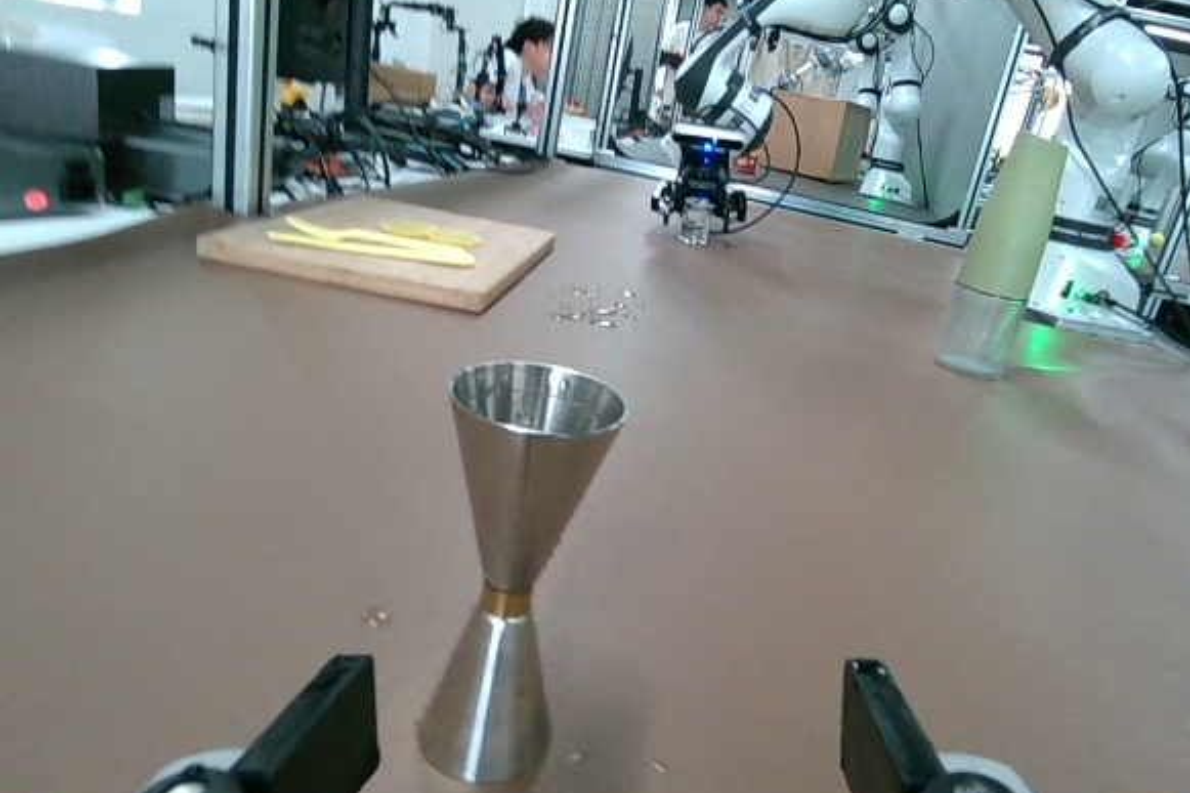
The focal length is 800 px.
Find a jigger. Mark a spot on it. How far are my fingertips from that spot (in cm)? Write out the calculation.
Where the fingertips would meet: at (612, 673), depth ≈ 16.4 cm
Jigger: at (480, 707), depth ≈ 23.4 cm
Forward = object depth − fingertip depth = 23.4 − 16.4 = 7.0 cm
Right of the fingertips ≈ -4.4 cm
Down from the fingertips ≈ 3.7 cm
Distance = √(forward² + right² + down²) = √(7.0² + (-4.4)² + 3.7²) = 9.1 cm
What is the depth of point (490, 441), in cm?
19.6
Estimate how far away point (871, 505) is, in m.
0.46
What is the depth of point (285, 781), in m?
0.12
